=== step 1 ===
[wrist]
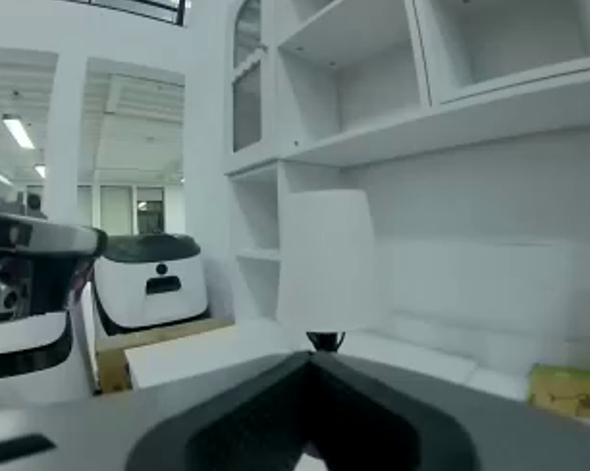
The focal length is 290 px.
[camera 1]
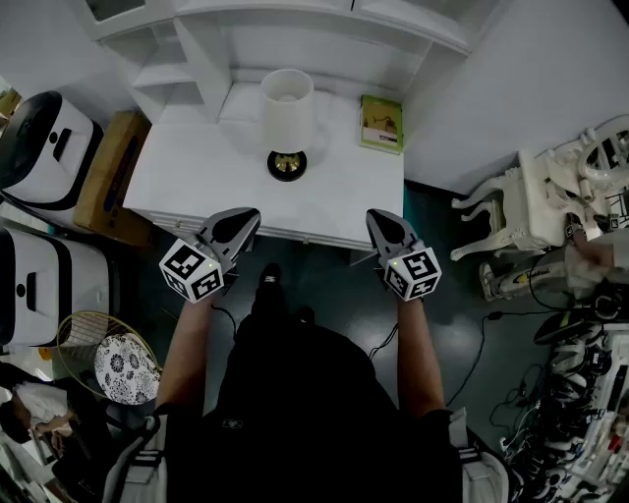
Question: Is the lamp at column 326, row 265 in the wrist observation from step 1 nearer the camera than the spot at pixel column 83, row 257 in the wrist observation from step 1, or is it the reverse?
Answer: The spot at pixel column 83, row 257 in the wrist observation from step 1.

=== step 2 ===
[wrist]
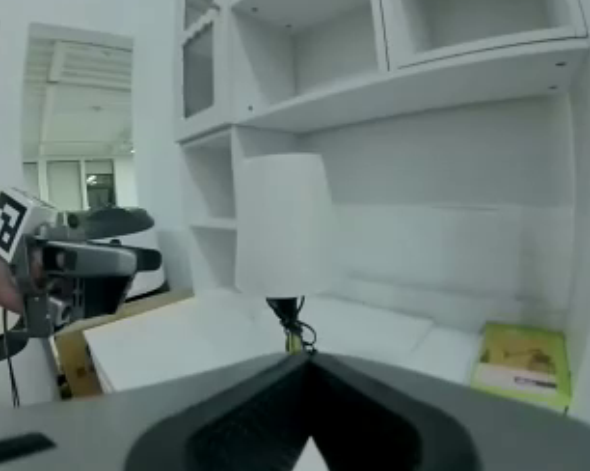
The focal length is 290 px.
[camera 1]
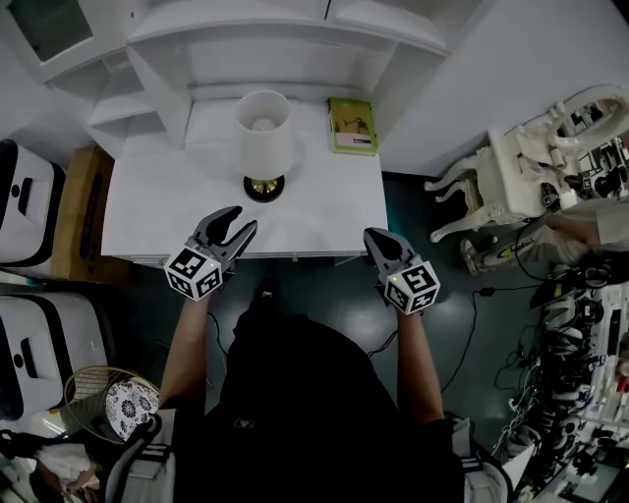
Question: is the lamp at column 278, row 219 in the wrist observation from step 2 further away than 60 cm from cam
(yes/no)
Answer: No.

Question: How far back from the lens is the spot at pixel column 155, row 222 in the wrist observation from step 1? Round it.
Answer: Around 360 cm.

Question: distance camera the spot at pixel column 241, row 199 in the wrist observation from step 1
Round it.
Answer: Around 97 cm.

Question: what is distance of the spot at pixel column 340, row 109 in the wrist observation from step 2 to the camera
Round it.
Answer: Around 58 cm.

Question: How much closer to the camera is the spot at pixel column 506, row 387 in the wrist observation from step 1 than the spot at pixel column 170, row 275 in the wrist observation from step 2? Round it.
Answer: 104 cm.

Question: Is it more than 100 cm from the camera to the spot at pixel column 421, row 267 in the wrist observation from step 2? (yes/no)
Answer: No.

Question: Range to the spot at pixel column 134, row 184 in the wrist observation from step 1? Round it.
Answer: Around 353 cm.

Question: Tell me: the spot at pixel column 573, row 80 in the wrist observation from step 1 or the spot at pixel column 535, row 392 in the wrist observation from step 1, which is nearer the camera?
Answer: The spot at pixel column 573, row 80 in the wrist observation from step 1.

